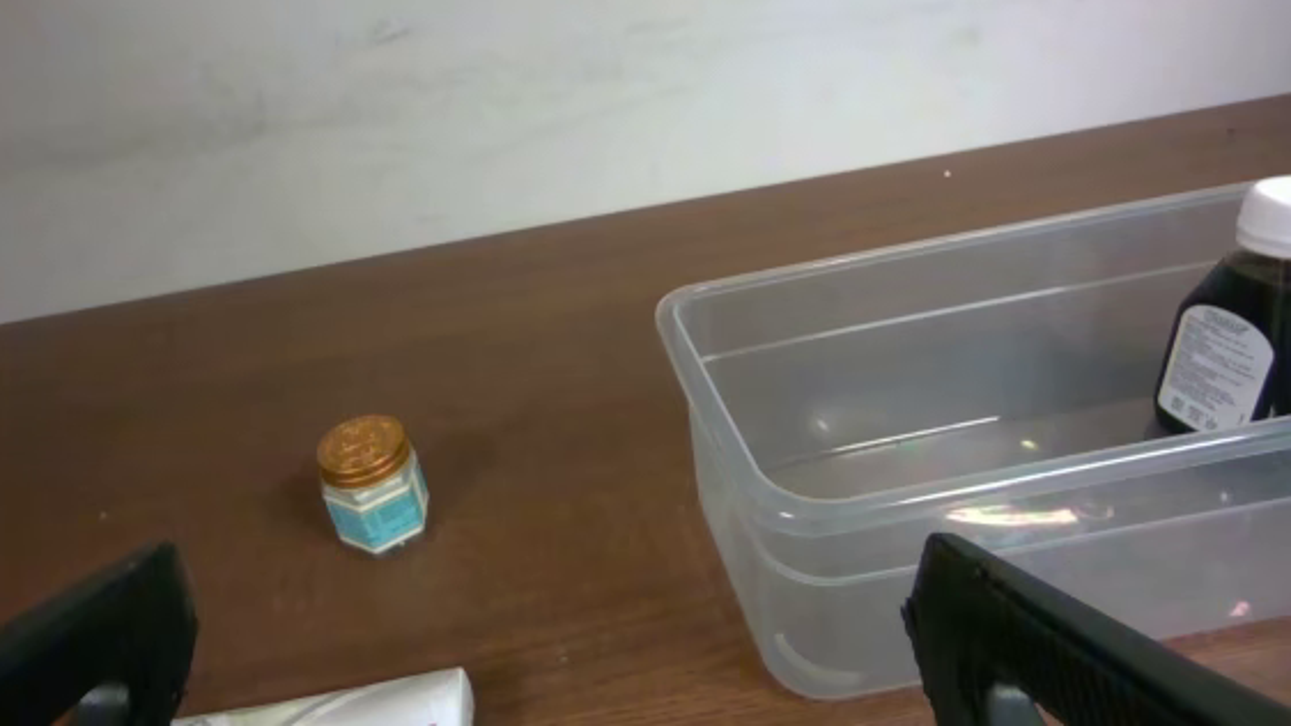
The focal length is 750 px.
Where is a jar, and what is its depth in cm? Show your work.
Location: (375, 492)
Endpoints: (351, 421), (394, 548)
Size in the image = √((394 - 351)² + (548 - 421)²) = 134 px
Real size ≈ 5.9 cm
Distance from the camera = focal length × real size / size in the image = 750 × 5.9 / 134 = 33.0 cm
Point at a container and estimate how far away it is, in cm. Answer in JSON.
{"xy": [920, 377], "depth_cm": 33.3}
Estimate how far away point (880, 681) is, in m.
0.24
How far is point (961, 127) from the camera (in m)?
0.63
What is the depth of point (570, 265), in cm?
55.4
